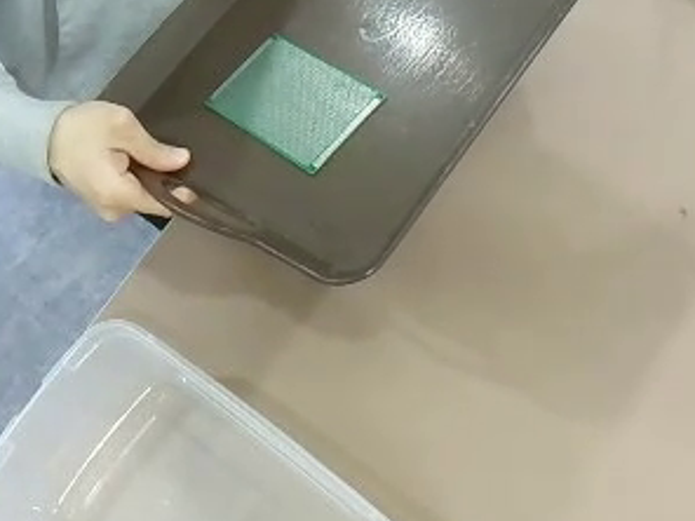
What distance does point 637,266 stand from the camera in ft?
2.34

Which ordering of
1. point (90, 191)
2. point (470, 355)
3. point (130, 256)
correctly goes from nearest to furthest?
point (90, 191), point (470, 355), point (130, 256)

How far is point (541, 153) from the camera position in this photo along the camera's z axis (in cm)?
77.4

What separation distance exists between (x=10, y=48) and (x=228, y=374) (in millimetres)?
358

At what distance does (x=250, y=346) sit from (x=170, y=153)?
0.697 ft

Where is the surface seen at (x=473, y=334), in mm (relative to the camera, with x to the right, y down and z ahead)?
(107, 62, 713)

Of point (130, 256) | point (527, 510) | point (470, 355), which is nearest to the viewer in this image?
point (527, 510)

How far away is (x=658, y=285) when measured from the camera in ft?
2.31

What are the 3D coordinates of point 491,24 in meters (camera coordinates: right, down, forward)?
(0.108, -0.180, 0.621)

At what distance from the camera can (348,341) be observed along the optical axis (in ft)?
2.39

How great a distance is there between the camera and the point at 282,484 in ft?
2.25

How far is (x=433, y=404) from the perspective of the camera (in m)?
0.69

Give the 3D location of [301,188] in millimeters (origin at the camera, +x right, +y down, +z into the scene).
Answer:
(-32, -51, 595)

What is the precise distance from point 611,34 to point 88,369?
596 millimetres

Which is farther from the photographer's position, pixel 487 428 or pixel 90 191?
pixel 487 428

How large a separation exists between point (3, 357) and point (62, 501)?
1.17 meters

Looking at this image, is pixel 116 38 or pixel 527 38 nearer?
pixel 527 38

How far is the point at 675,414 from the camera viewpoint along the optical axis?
0.66 metres

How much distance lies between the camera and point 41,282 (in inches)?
71.94

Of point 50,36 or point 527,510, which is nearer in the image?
point 527,510

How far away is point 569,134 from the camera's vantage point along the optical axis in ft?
2.55

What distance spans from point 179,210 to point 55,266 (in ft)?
4.47

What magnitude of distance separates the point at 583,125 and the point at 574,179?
6.1 centimetres
